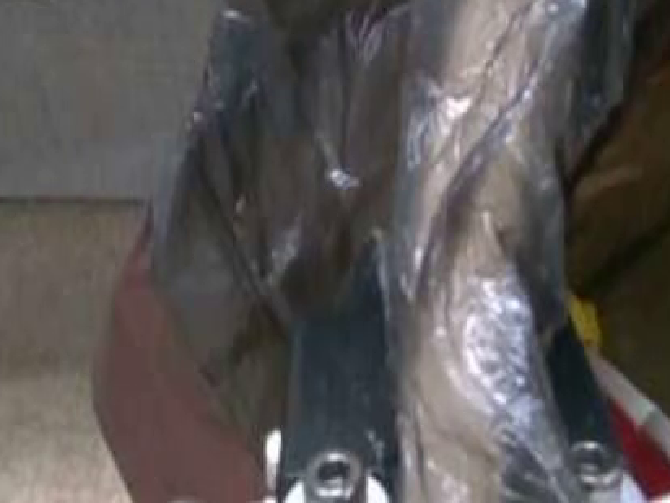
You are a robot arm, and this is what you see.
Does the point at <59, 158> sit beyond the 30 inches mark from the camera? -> Nope.
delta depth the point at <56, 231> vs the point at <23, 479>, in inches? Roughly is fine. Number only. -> 3
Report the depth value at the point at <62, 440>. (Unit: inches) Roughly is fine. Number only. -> 20
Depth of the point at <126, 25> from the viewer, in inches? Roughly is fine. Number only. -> 19
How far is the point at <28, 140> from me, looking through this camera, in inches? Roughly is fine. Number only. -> 21
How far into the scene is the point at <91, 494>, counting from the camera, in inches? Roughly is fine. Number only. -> 19
